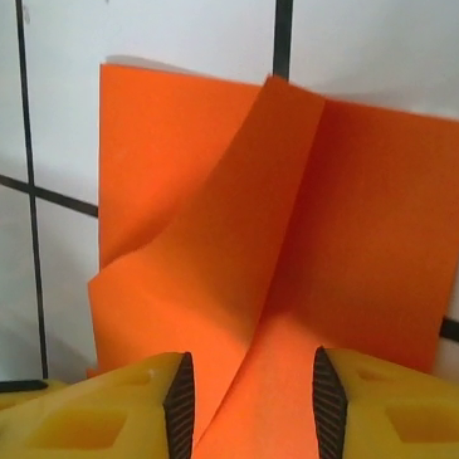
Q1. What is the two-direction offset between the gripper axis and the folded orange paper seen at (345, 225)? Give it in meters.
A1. 0.017 m to the right, 0.025 m up.

